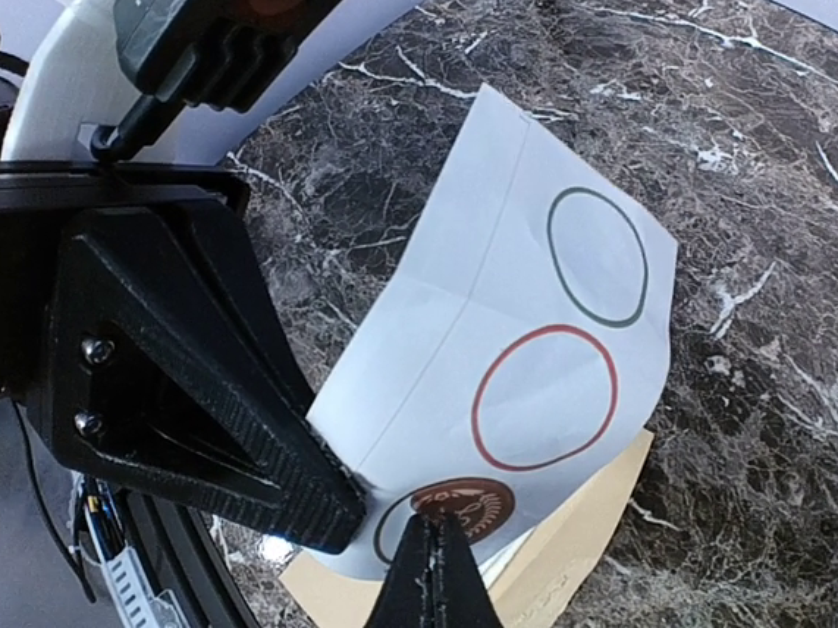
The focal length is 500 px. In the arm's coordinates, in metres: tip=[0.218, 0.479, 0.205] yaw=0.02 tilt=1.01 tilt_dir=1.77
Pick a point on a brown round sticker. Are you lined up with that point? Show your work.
Brown round sticker: at (482, 504)
Going straight down, the gripper lands at: (533, 539)
Gap right in the picture ≈ 0.010 m (measured parallel to the ground, though from here the point appears left of the landing spot)
Gap up in the picture ≈ 0.006 m
Picture right, in the arm's axes = (cos(yaw), sin(yaw)) = (cos(0.02), sin(0.02)) = (1.000, 0.020)
Picture up, in the arm's axes = (-sin(yaw), cos(yaw)) = (-0.020, 1.000)
Move = gap right × picture right + gap up × picture up = 0.010 × (1.000, 0.020) + 0.006 × (-0.020, 1.000) = (0.010, 0.006) m
Target = tip + move = (0.218, 0.479) + (0.010, 0.006) = (0.228, 0.485) m
Distance to move = √(0.010² + 0.006²) = 0.012 m
Lined up (within 0.02 m)? 0.012 < 0.02, so yes
